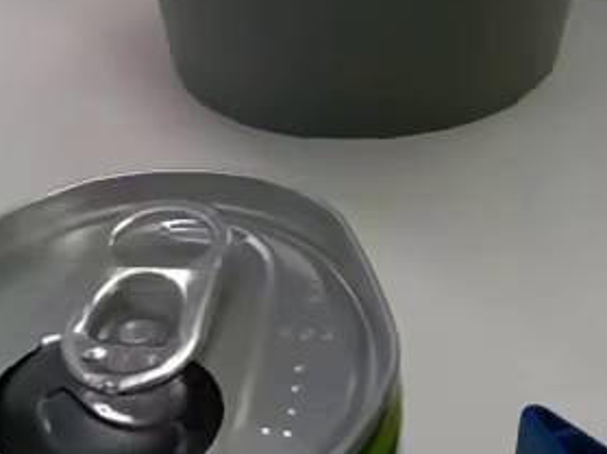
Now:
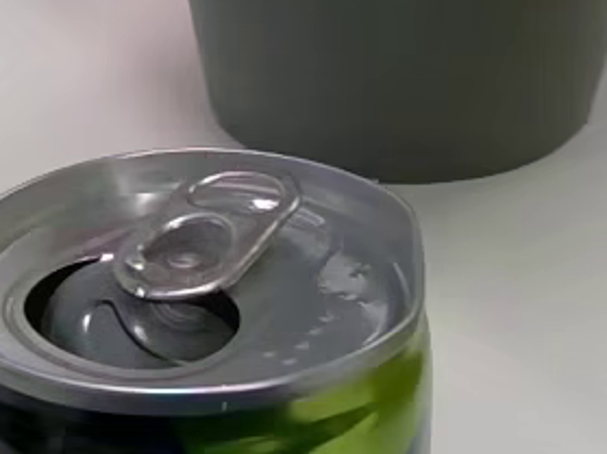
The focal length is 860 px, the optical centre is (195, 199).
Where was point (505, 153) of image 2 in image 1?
[472, 105]
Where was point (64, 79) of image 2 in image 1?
[33, 60]
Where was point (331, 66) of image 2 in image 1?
[294, 28]
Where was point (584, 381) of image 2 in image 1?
[555, 321]
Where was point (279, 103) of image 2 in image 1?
[245, 69]
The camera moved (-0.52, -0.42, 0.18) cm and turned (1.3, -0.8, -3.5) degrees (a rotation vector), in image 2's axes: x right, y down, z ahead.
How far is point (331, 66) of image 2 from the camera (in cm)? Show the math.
In image 1: (294, 28)
Lens distortion: small
With the camera's turn undone = (294, 28) rotated by (-1.3, 0.8, 3.5) degrees = (315, 55)
Disparity in x = 315 - 331 = -16 px
Pixels from centre = 315 - 195 = 120 px
Depth = (focal length * move right - pixels from centre * move ahead) / disparity = (860 * (-0.52) - 120 * 0.18) / (-16) = (-447.2 - 21.6) / (-16) = -468.8 / (-16) = 29.3 cm
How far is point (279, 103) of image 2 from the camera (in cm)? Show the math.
In image 1: (245, 69)
Lens distortion: small
With the camera's turn undone = (245, 69) rotated by (-1.3, 0.8, 3.5) degrees = (264, 92)
Disparity in x = 264 - 279 = -15 px
Pixels from centre = 264 - 195 = 69 px
Depth = (focal length * move right - pixels from centre * move ahead) / disparity = (860 * (-0.52) - 69 * 0.18) / (-15) = (-447.2 - 12.42) / (-15) = -459.62 / (-15) = 30.6 cm
